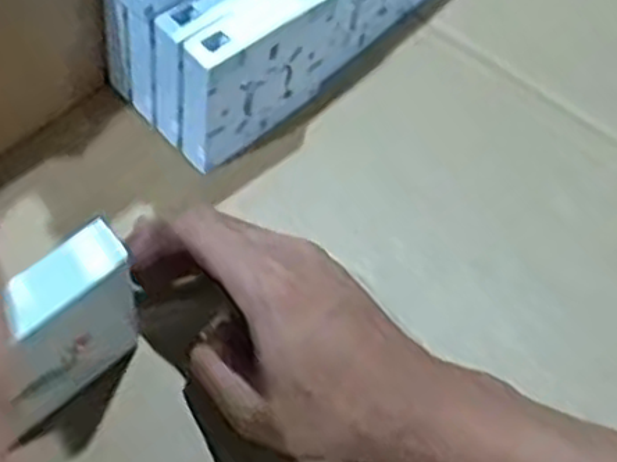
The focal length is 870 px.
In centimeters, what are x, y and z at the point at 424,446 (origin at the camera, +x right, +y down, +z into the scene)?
(4.3, 8.1, 35.7)

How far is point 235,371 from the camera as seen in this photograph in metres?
0.38

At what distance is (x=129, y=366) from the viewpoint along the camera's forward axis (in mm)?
396

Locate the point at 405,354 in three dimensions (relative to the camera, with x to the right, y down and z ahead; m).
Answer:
(0.038, 0.049, 0.372)

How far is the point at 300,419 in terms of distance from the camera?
0.36 meters

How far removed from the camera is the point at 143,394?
391mm

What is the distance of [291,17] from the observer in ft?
1.35

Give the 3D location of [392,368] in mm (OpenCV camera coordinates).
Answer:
(32, 53, 364)

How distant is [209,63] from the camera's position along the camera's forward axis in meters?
0.39

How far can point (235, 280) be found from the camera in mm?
362

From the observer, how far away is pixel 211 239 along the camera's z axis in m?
0.37

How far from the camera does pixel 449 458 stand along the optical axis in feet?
1.17
